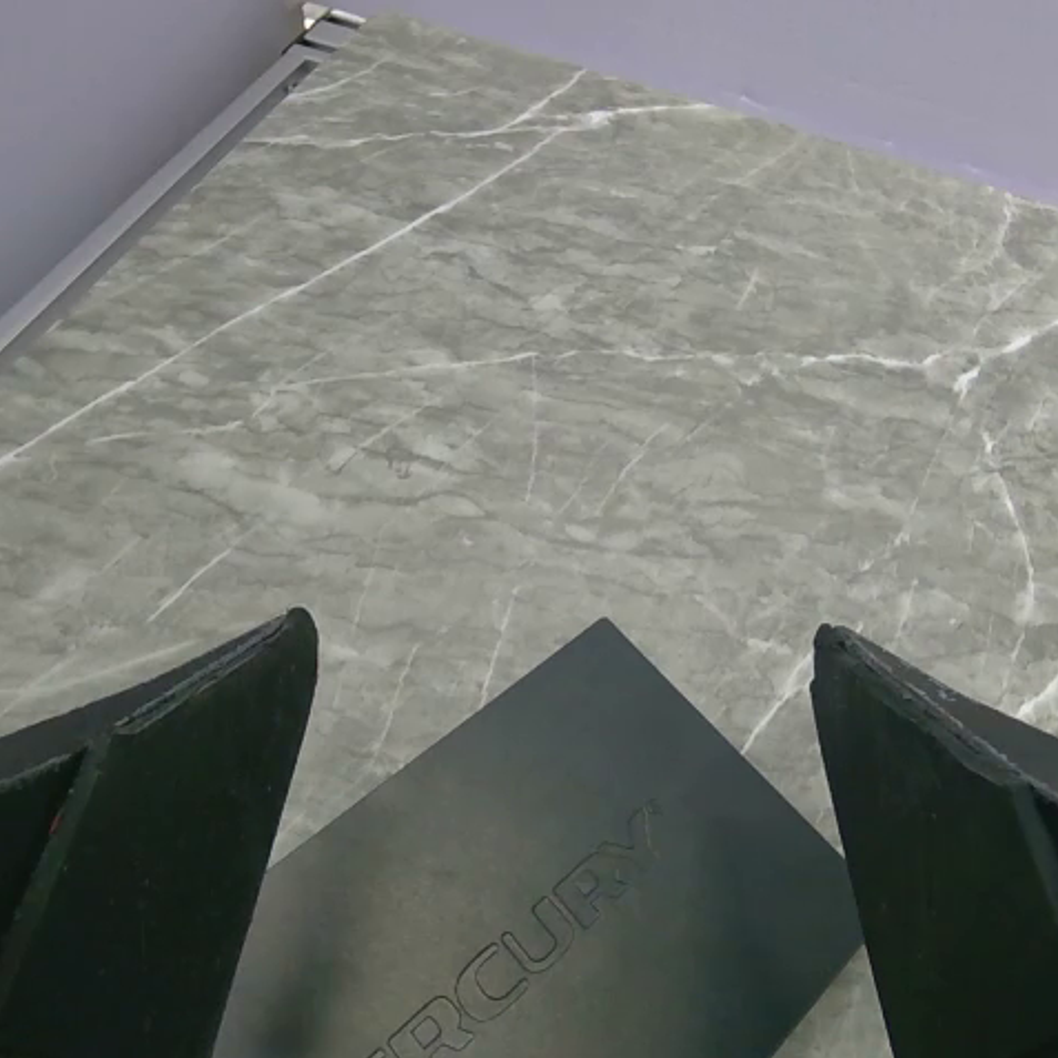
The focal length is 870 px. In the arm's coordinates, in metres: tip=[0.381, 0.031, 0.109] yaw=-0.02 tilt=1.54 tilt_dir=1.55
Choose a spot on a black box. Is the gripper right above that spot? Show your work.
Black box: at (555, 886)
Going straight down, the gripper lands at: (526, 790)
Offset right in the picture ≈ 0.007 m
Offset up in the picture ≈ -0.021 m
Picture right, in the arm's axes = (cos(yaw), sin(yaw)) = (cos(-0.02), sin(-0.02)) = (1.000, -0.020)
Picture up, in the arm's axes = (-sin(yaw), cos(yaw)) = (0.020, 1.000)
Move = offset right × picture right + offset up × picture up = 0.007 × (1.000, -0.020) + (-0.021) × (0.020, 1.000) = (0.007, -0.021) m
Goal = tip + move = (0.381, 0.031) + (0.007, -0.021) = (0.388, 0.010) m
Length of the move = √(0.007² + (-0.021)²) = 0.022 m
Lined up (within 0.02 m)? 0.022 ≥ 0.02, so no
